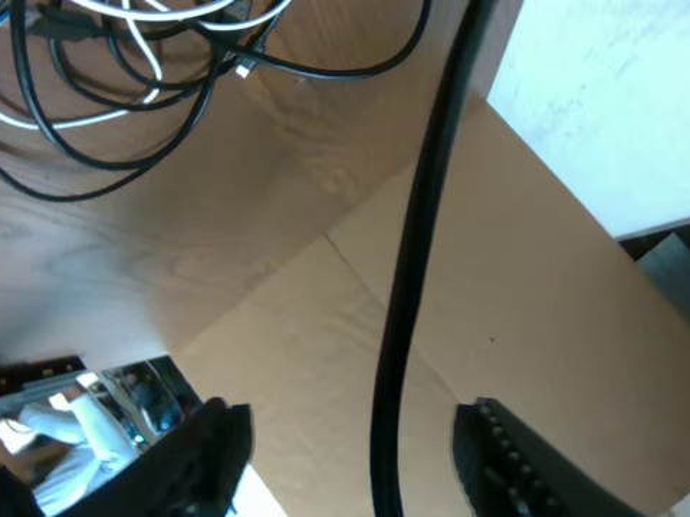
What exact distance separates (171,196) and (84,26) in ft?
0.685

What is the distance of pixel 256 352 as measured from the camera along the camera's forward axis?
0.942 meters

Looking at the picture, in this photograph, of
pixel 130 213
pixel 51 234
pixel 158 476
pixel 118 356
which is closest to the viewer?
pixel 158 476

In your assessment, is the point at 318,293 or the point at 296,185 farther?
the point at 318,293

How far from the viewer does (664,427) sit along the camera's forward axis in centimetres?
80.9

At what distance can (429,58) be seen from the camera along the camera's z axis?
54.7 centimetres

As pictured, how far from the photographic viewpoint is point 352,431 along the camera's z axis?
0.898 m

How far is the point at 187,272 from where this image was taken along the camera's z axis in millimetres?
613

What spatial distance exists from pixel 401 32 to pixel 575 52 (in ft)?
0.897

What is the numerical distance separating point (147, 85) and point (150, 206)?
6.03 inches

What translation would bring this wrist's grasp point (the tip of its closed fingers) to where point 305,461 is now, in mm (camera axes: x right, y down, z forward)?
(-78, 362, 813)

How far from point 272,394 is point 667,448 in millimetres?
727

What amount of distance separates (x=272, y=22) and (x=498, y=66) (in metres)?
0.573

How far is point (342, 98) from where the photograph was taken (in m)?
0.485

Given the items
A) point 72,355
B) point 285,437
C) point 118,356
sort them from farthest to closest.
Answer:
point 285,437, point 118,356, point 72,355

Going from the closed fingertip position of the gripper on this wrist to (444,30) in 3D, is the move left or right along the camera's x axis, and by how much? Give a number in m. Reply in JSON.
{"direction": "right", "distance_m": 0.109}

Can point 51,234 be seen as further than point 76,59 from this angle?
Yes

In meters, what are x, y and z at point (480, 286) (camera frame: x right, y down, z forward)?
(0.257, 0.053, 0.882)

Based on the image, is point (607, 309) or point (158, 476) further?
point (607, 309)

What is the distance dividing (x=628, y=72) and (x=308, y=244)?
598 mm

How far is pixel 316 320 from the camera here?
0.927 metres

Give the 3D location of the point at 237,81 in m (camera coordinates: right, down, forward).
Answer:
(-0.079, -0.131, 0.346)

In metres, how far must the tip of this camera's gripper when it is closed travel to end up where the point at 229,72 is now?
0.299

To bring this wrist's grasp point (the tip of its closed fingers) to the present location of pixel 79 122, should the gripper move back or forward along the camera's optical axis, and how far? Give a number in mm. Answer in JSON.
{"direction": "forward", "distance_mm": 182}

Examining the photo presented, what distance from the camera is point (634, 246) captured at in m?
0.851

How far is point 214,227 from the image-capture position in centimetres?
55.0

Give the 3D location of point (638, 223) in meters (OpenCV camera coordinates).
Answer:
(0.473, -0.057, 0.739)
